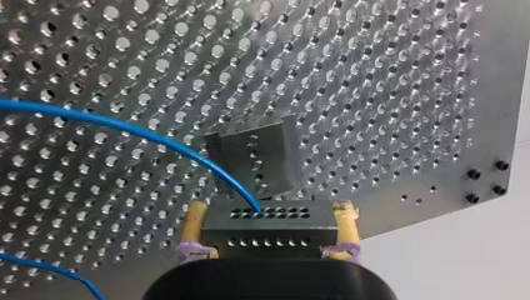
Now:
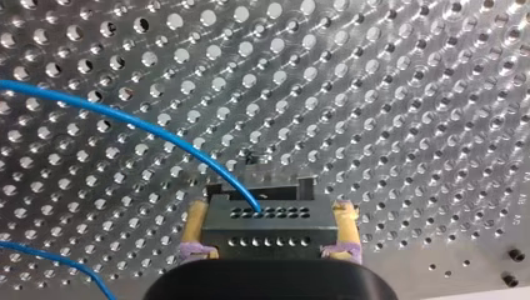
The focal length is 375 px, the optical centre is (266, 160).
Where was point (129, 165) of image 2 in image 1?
[118, 148]
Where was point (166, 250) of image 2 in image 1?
[166, 223]
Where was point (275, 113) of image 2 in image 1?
[246, 78]
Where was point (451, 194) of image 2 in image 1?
[410, 128]
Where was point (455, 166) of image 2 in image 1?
[410, 103]
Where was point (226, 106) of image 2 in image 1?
[201, 78]
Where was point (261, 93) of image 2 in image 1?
[230, 61]
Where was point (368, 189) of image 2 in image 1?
[338, 136]
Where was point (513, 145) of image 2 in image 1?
[455, 76]
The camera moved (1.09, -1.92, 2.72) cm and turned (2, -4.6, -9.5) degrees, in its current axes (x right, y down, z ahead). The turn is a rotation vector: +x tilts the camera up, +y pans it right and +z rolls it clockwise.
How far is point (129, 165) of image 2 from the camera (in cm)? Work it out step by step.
In image 1: (118, 148)
Lens distortion: small
Corrected for the turn = (118, 148) rotated by (-2, 4.6, 9.5) degrees = (155, 140)
Disparity in x = 155 - 129 = 26 px
Pixels from centre = 155 - 266 = -111 px
Depth = (focal length × move right - pixels from centre × move ahead) / disparity = (375 × 1.09 - (-111) × 2.72) / 26 = (408.75 - (-301.92)) / 26 = 710.67 / 26 = 27.3 cm
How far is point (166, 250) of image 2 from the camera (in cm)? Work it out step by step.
In image 1: (166, 223)
Lens distortion: small
Corrected for the turn = (166, 223) rotated by (-2, 4.6, 9.5) degrees = (187, 220)
Disparity in y = 220 - 250 = -30 px
Pixels from centre = 220 - 160 = 60 px
Depth = (focal length × move down - pixels from centre × move ahead) / disparity = (375 × (-1.92) - 60 × 2.72) / (-30) = (-720 - 163.2) / (-30) = -883.2 / (-30) = 29.4 cm
